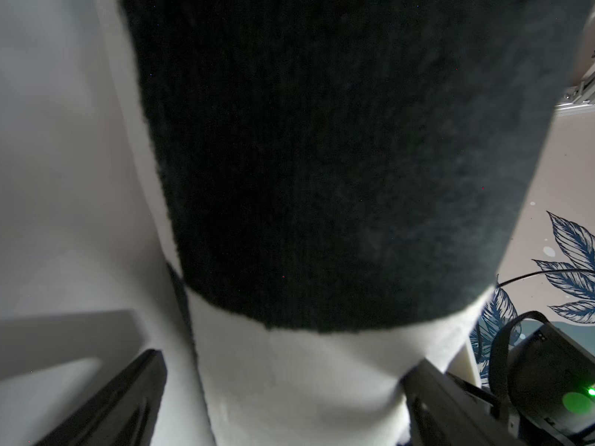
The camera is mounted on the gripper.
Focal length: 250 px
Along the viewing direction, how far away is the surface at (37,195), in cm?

~6.9 cm

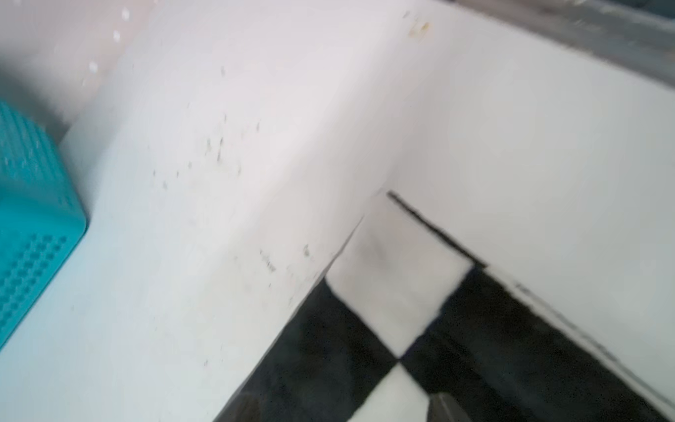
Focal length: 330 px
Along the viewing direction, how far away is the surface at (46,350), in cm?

~32.8 cm

